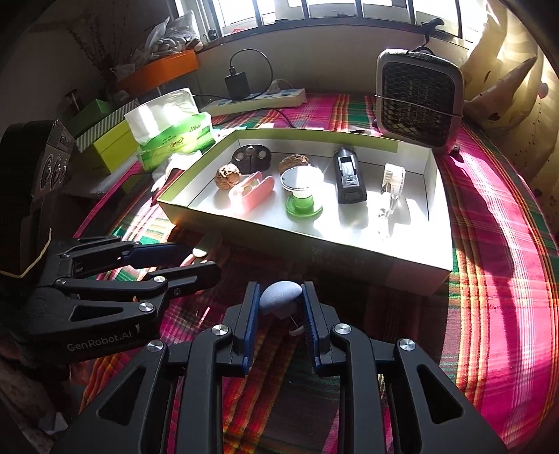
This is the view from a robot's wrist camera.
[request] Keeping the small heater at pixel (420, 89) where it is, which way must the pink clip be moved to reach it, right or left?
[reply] right
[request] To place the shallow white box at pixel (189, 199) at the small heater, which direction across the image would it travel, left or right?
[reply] right
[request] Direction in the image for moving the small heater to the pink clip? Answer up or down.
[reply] down
